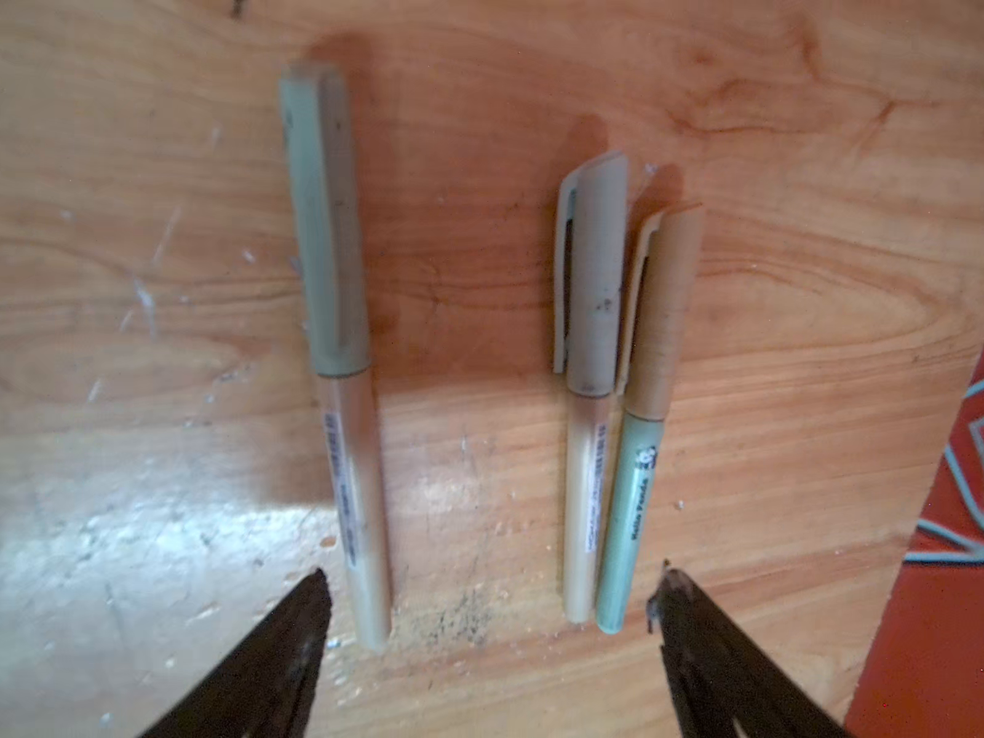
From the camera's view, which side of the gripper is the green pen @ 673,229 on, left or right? Right
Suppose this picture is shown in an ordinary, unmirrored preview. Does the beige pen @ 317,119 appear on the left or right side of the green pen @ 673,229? Left
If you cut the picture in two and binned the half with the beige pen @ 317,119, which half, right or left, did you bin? Left
